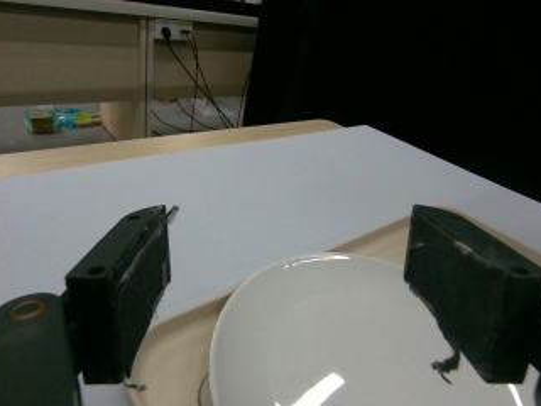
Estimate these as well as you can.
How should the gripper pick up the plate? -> Grip it gently by the rim and keep it level.
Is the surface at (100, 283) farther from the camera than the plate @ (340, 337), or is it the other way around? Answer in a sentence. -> The plate @ (340, 337) is more distant.
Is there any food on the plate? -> No, it's empty.
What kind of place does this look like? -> It looks like an indoor workspace, such as an office or lab, with tables and power cables.
